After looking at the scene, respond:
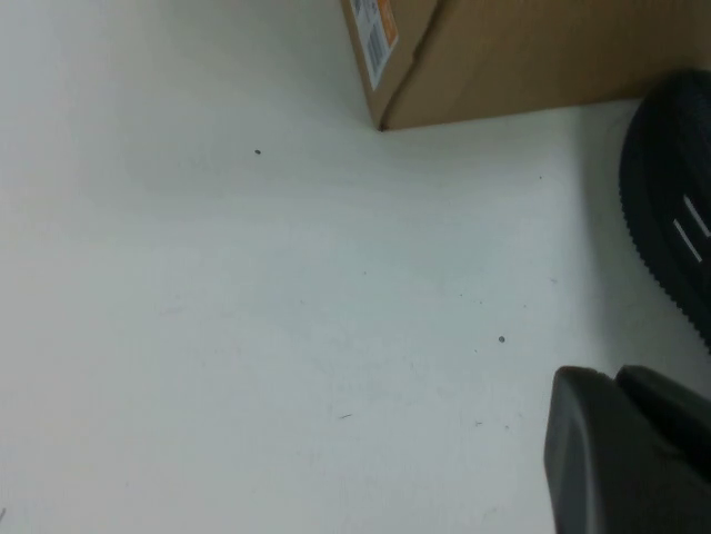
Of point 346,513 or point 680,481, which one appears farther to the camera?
point 346,513

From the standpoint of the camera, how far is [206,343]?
0.331 meters

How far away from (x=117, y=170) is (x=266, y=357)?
12.2 cm

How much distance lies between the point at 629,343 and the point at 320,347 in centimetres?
16.8

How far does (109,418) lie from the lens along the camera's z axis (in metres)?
0.316

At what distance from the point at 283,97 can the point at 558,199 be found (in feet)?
0.536

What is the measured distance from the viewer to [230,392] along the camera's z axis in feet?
1.074

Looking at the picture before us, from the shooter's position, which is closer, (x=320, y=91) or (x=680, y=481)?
(x=680, y=481)

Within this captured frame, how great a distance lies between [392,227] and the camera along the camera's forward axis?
0.362 m

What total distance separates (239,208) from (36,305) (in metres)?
0.108

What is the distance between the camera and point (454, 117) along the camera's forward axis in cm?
37.2

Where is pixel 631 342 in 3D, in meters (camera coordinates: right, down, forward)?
(0.151, 0.033, 0.367)

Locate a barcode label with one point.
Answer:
[378, 33]

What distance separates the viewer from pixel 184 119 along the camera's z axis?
0.358 m

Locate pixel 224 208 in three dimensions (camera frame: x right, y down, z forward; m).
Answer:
(-0.066, -0.038, 0.350)

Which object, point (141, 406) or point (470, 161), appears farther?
point (470, 161)

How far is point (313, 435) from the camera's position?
1.076 feet

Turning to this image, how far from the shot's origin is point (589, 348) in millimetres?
362
